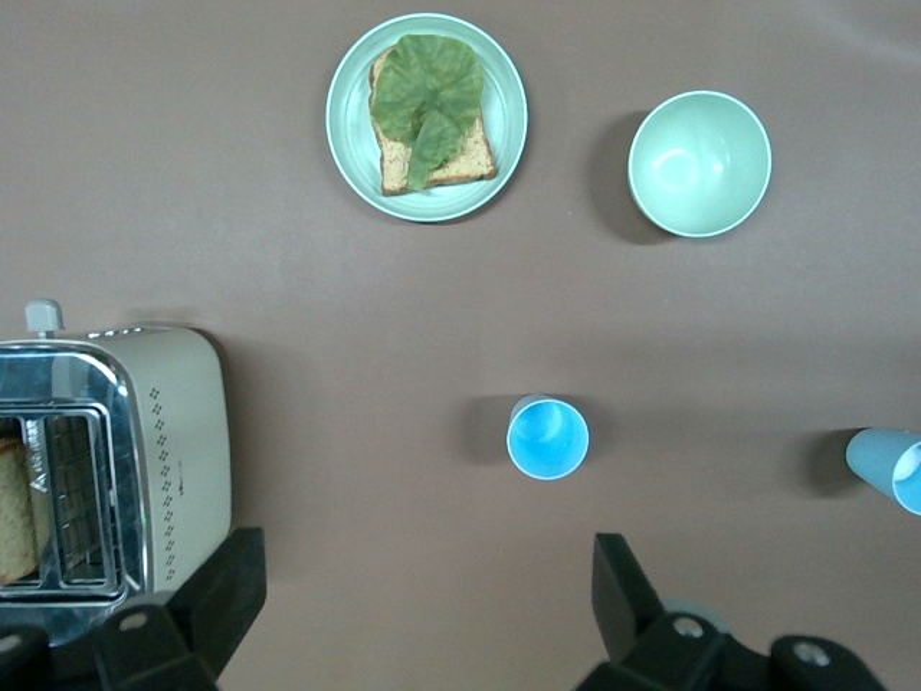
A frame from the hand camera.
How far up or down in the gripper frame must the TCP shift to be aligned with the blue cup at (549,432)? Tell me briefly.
The gripper should go 6.3 cm down.
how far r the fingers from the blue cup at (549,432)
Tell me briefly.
44.8 cm, roughly.
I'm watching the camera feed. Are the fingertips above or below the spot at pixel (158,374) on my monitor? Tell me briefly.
In the picture, the fingertips are below the spot at pixel (158,374).
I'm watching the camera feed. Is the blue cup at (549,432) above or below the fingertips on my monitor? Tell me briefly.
In the image, the blue cup at (549,432) is above the fingertips.
